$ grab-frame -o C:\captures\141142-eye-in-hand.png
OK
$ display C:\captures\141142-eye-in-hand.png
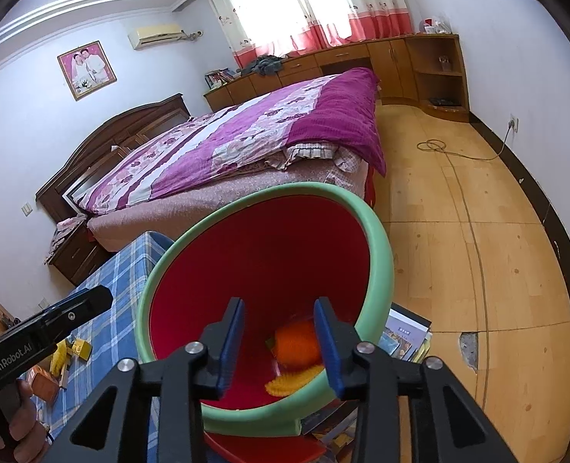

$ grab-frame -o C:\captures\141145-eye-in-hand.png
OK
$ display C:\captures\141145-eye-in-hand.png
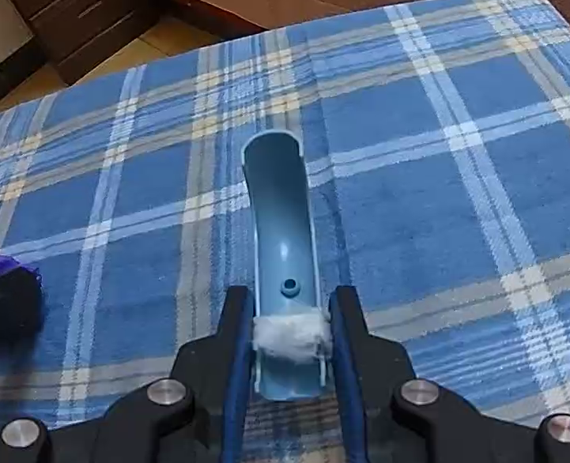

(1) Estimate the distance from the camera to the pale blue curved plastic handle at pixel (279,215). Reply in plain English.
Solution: Looks like 5.5 inches.
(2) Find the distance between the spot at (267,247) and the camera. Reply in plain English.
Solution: The depth is 5.4 inches.
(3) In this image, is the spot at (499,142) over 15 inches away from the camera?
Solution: No.
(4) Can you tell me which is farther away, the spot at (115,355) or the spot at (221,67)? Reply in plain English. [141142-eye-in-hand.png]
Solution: Probably the spot at (221,67).
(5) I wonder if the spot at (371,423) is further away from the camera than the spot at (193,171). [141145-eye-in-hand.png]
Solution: No.
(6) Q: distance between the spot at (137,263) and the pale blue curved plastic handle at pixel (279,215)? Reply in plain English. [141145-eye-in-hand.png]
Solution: Around 2.7 inches, point to point.
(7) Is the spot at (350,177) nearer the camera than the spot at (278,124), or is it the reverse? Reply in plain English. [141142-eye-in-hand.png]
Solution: The spot at (350,177) is in front.
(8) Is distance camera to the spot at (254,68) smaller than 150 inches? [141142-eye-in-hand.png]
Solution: Yes.
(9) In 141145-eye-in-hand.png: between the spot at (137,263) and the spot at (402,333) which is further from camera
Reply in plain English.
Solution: I think the spot at (137,263).
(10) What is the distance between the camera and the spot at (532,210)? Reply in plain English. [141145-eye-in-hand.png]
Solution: The depth is 5.7 inches.
